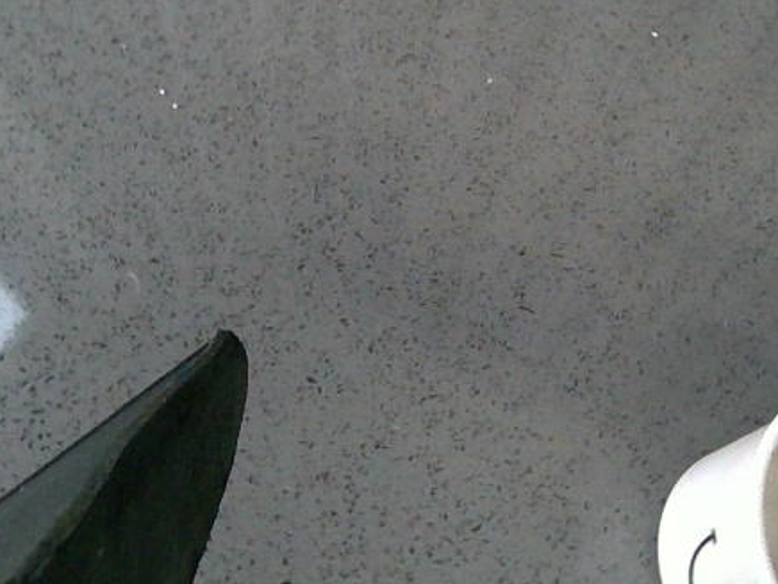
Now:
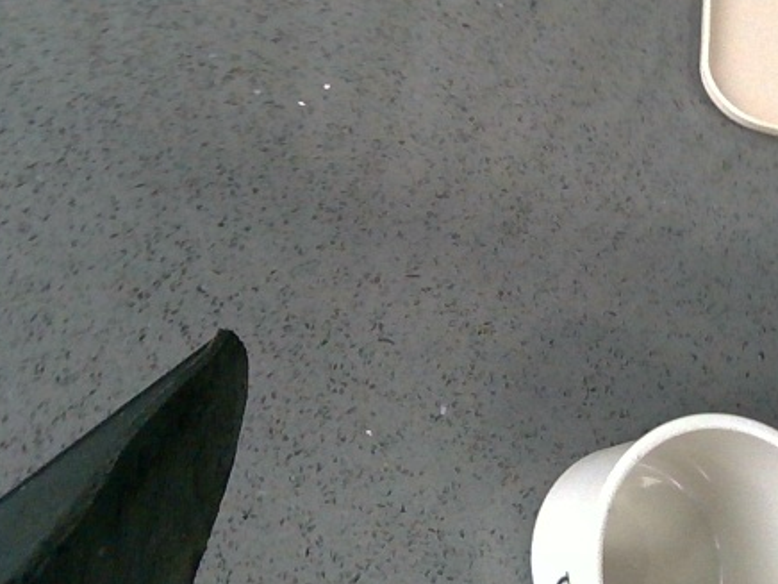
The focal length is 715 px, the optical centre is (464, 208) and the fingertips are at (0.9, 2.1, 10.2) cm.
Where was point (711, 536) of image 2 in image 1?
out of view
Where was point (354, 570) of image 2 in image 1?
[475, 519]
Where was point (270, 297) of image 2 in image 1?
[420, 251]
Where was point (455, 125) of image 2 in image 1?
[606, 130]
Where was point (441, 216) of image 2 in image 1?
[587, 207]
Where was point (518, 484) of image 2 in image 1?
[646, 469]
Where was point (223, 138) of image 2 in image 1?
[393, 109]
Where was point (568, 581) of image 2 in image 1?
[714, 539]
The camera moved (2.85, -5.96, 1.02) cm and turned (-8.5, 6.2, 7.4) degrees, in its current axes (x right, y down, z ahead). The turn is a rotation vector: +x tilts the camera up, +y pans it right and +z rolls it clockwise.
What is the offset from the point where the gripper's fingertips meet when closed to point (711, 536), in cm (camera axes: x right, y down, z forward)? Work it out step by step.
Match in image 1: out of view, so can't triangulate
Estimated depth ≈ 29.1 cm
Right of the camera ≈ 10.1 cm
Down from the camera ≈ 13.5 cm
Offset = (right, down, depth) - fingertips = (10.1, 13.5, 29.1) - (0.9, 2.1, 10.2) = (9.2, 11.4, 18.9) cm
If I closed now, would that point be between the fingertips? no
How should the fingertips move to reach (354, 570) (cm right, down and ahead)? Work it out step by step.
Match in image 1: (475, 519)
Lens distortion: small
Without the rotation = (475, 519) rotated by (8.5, -6.2, -7.4) degrees = (430, 401)
Parallax in y = 401 - 570 = -169 px
Pixels from centre = 401 - 208 = 193 px
Depth = (focal length * move down - pixels from centre * move ahead) / parallax = (715 * (-5.96) - 193 * 1.02) / (-169) = (-4261.4 - 196.86) / (-169) = -4458.26 / (-169) = 26.4 cm
Right of the camera = (x - centre x) * depth / focal length = (354 - 464) * 26.4 / 715 = -4.1 cm
Down from the camera = (y - centre y) * depth / focal length = (570 - 208) * 26.4 / 715 = 13.4 cm
Offset = (right, down, depth) - fingertips = (-4.1, 13.4, 26.4) - (0.9, 2.1, 10.2) = (-5.0, 11.3, 16.2) cm
If I closed now, would that point be between the fingertips? no
